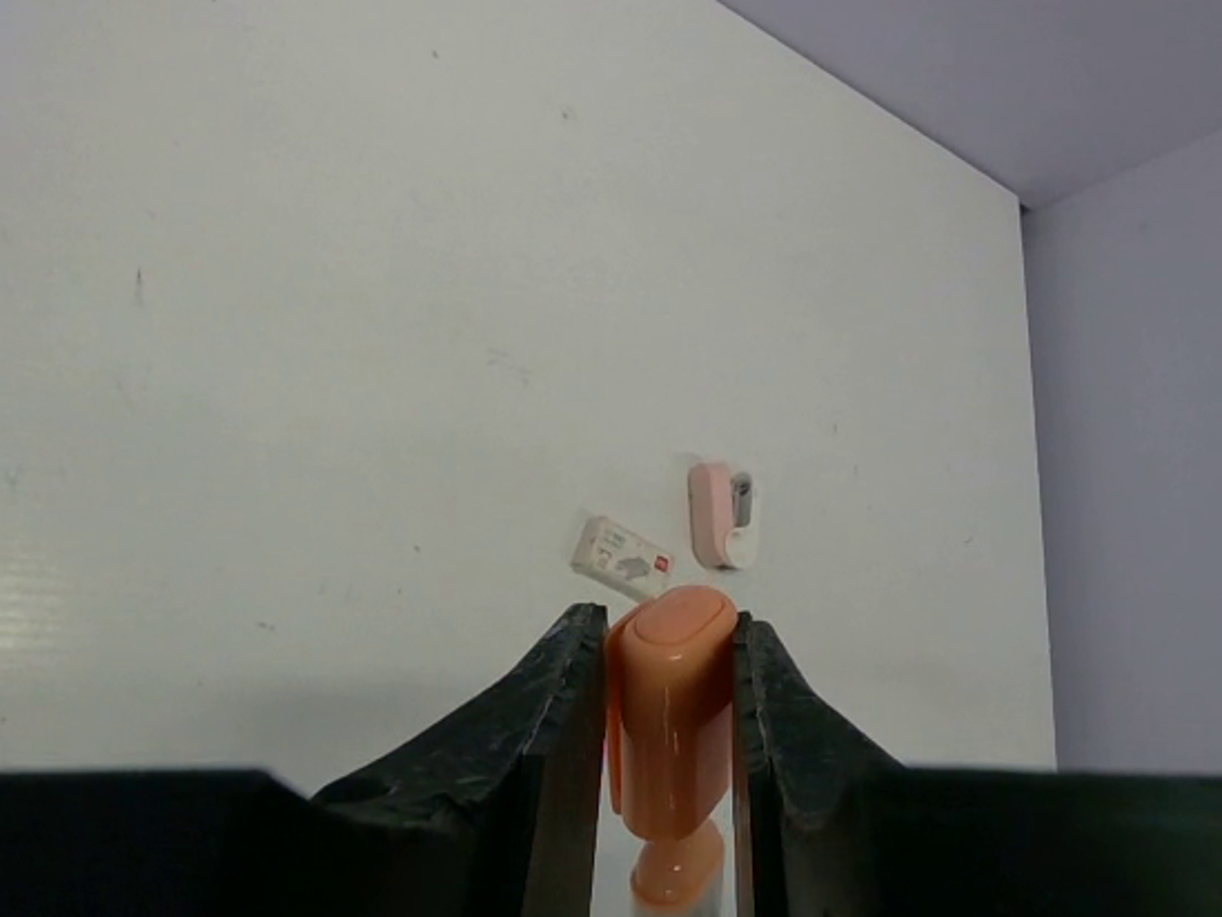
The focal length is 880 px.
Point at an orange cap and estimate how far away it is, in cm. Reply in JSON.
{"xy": [668, 651], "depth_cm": 13.2}
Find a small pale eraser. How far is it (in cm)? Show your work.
Location: (613, 555)
Opposite edges: (579, 538), (668, 580)
Apparent size = √((668 − 579)² + (580 − 538)²) = 98 px
Real size ≈ 5.8 cm
Distance = focal length × real size ÷ apparent size = 880 × 5.8 ÷ 98 = 52.1 cm
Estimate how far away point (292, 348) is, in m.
0.402
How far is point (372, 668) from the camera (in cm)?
40.7
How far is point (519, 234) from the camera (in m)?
0.490
